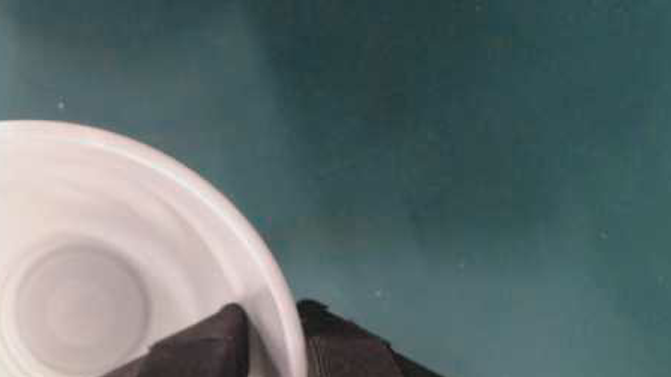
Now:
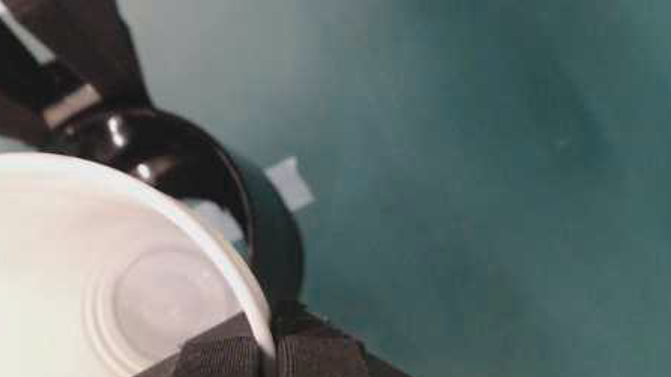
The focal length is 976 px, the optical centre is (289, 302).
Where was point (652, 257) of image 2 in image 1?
[634, 54]
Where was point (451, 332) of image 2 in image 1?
[294, 146]
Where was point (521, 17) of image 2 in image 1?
out of view
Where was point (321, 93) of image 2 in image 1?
out of view
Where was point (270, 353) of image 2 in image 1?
moved
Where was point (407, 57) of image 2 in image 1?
out of view
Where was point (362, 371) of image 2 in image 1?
on the gripper
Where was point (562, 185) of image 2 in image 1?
out of view
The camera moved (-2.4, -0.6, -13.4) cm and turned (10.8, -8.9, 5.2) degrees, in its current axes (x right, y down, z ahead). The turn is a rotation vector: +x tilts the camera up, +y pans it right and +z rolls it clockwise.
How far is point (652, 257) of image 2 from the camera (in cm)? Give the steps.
Same point in image 1: (634, 54)
Lens distortion: small
Without the rotation = (634, 54) rotated by (-10.8, 8.9, -5.2) degrees = (784, 195)
Parallax in x = 784 - 652 = 132 px
Pixels from centre = 784 - 289 = 495 px
Depth = (focal length * move right - pixels from centre * move ahead) / parallax = (976 * (-2.4) - 495 * (-13.4)) / 132 = (-2342.4 - (-6633)) / 132 = 4290.6 / 132 = 32.5 cm
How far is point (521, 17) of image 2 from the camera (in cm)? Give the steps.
Same point in image 1: out of view, so can't triangulate
Depth by eye ~ 33.3 cm
